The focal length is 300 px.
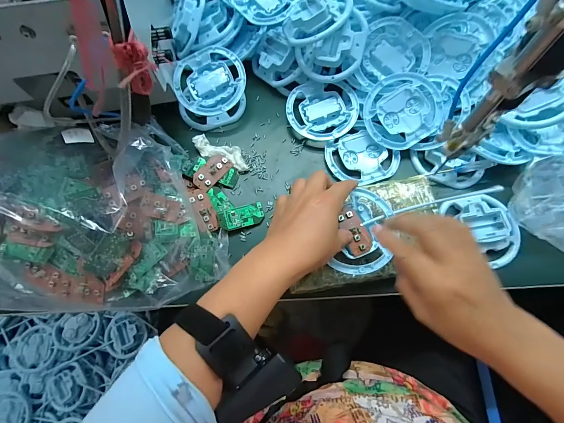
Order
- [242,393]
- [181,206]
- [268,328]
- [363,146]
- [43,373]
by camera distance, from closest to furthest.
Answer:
[242,393] → [181,206] → [363,146] → [43,373] → [268,328]

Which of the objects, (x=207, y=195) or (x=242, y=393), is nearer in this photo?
(x=242, y=393)

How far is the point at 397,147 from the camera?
1.392 ft

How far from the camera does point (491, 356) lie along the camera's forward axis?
0.244 metres

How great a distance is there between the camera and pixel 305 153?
0.444 metres

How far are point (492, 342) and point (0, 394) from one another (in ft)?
3.179

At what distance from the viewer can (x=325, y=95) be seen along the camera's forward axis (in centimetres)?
45.7

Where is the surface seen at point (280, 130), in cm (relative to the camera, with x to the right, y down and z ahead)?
(-0.2, -12.5, 45.7)

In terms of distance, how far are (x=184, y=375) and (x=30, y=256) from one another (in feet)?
0.996

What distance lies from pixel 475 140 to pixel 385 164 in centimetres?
14.2

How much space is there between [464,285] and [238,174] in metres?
0.305

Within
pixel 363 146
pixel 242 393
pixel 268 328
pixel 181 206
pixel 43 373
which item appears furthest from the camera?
pixel 268 328

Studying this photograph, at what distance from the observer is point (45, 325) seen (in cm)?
75.4

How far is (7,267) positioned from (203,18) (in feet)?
1.423

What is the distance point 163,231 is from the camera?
0.367m

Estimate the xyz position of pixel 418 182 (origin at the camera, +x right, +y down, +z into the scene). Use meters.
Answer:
(0.183, -0.040, 0.398)

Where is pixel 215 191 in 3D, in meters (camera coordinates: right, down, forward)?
(-0.092, -0.028, 0.409)

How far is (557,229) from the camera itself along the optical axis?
388mm

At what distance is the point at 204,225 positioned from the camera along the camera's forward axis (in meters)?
0.386

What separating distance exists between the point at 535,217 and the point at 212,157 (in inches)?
17.41

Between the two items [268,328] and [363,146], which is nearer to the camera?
[363,146]

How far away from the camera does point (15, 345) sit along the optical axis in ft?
2.299

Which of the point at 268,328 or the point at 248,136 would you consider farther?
the point at 268,328
